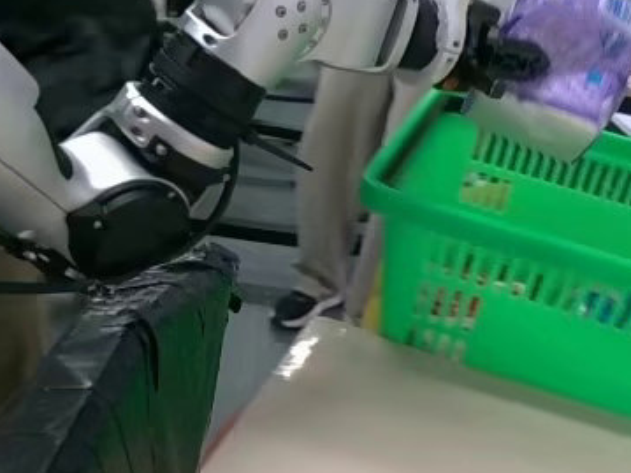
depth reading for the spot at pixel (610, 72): 0.444 metres
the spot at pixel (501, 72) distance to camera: 0.440 metres
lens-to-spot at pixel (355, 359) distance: 0.481 metres
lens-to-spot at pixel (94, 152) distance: 0.362 metres
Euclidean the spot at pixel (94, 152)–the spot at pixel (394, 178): 0.216 metres
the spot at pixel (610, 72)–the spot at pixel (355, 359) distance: 0.260 metres
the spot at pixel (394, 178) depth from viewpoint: 0.499 metres
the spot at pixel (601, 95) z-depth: 0.447 metres
